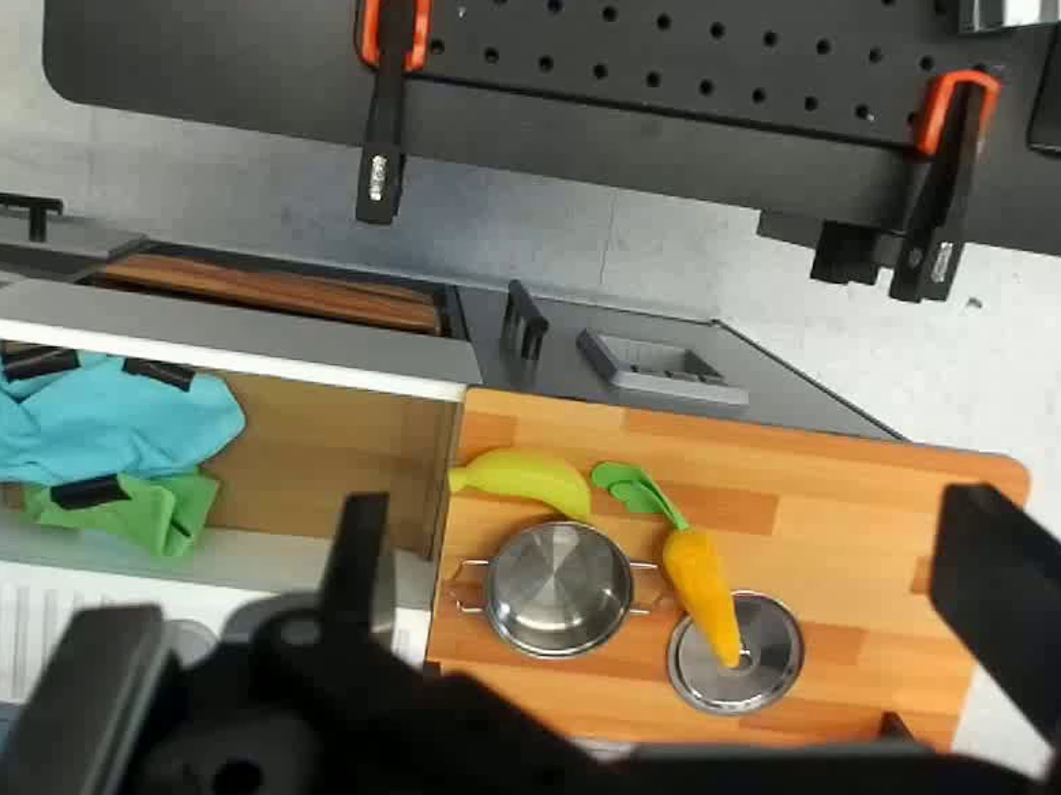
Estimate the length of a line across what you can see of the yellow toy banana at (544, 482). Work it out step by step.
True span: about 8.3 cm
Opposite edges: (468, 465), (589, 493)
Apparent span = sqrt((589 - 468)^2 + (493 - 465)^2) = 124 px
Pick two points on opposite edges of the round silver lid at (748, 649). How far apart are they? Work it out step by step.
True span: about 9.7 cm
Opposite edges: (674, 685), (796, 627)
Apparent span = sqrt((796 - 674)^2 + (685 - 627)^2) = 135 px
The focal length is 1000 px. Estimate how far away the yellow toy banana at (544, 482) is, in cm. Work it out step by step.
Distance = focal length * true span / apparent span = 1000 * 8.3 / 124 = 66.9 cm
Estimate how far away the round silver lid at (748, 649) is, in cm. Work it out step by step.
Distance = focal length * true span / apparent span = 1000 * 9.7 / 135 = 71.9 cm
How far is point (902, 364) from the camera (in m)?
1.31
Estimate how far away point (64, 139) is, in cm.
117.6
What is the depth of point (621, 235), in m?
1.24
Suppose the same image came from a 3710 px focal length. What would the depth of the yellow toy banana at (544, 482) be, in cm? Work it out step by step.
Distance = focal length * true span / apparent span = 3710 * 8.3 / 124 = 248.3 cm
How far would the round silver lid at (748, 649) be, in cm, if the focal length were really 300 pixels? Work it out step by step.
Distance = focal length * true span / apparent span = 300 * 9.7 / 135 = 21.6 cm
